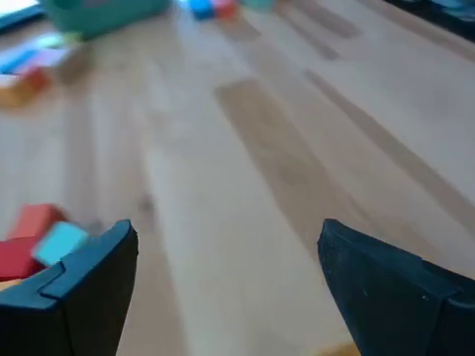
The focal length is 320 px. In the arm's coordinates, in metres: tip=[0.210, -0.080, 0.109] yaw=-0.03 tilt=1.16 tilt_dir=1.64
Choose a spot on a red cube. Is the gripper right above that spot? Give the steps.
Red cube: pixel (0, 261)
Spot straight below the gripper: (258, 343)
Error right in the picture ≈ -0.170 m
Error up in the picture ≈ 0.055 m
Picture right, in the arm's axes = (cos(yaw), sin(yaw)) = (cos(-0.03), sin(-0.03)) = (1.000, -0.030)
Picture up, in the arm's axes = (-sin(yaw), cos(yaw)) = (0.030, 1.000)
Move = error right × picture right + error up × picture up = -0.170 × (1.000, -0.030) + 0.055 × (0.030, 1.000) = (-0.168, 0.060) m
Goal = tip + move = (0.210, -0.080) + (-0.168, 0.060) = (0.042, -0.020) m
Distance to move = √((-0.168)² + 0.060²) = 0.178 m
Lined up (within 0.02 m)? 0.178 ≥ 0.02, so no
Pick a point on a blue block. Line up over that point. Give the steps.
Blue block: pixel (66, 237)
Spot straight below the gripper: (258, 343)
Error right in the picture ≈ -0.120 m
Error up in the picture ≈ 0.065 m
Picture right, in the arm's axes = (cos(yaw), sin(yaw)) = (cos(-0.03), sin(-0.03)) = (1.000, -0.030)
Picture up, in the arm's axes = (-sin(yaw), cos(yaw)) = (0.030, 1.000)
Move = error right × picture right + error up × picture up = -0.120 × (1.000, -0.030) + 0.065 × (0.030, 1.000) = (-0.118, 0.069) m
Goal = tip + move = (0.210, -0.080) + (-0.118, 0.069) = (0.092, -0.011) m
Distance to move = √((-0.118)² + 0.069²) = 0.137 m
Lined up before moving (within 0.02 m)? 0.137 ≥ 0.02, so no
